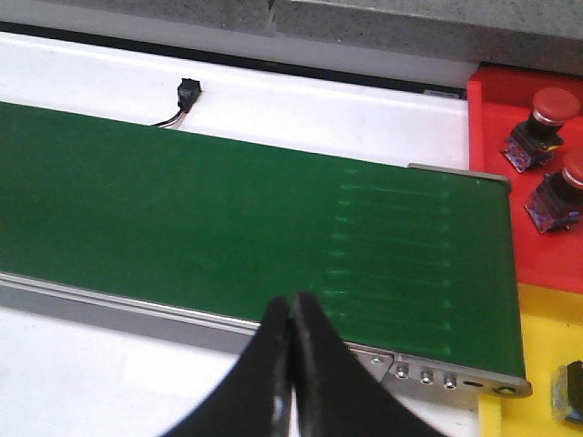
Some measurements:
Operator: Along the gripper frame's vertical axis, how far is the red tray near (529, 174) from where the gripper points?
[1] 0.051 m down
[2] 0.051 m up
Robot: [1] 0.051 m down
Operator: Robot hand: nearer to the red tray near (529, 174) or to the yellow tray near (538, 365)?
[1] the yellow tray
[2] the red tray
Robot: [1] the yellow tray
